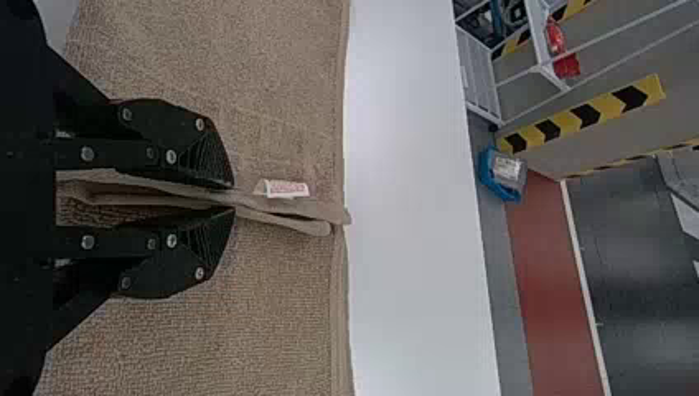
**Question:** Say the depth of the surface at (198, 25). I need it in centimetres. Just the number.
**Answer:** 23.4

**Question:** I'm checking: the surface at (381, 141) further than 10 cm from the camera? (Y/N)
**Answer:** Y

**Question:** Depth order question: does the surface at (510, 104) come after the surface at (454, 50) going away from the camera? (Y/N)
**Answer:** Y

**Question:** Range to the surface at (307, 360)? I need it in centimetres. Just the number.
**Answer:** 21.8

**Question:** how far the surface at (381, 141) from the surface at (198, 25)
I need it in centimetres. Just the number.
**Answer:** 17.4

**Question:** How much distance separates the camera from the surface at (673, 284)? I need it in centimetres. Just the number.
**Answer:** 389.1

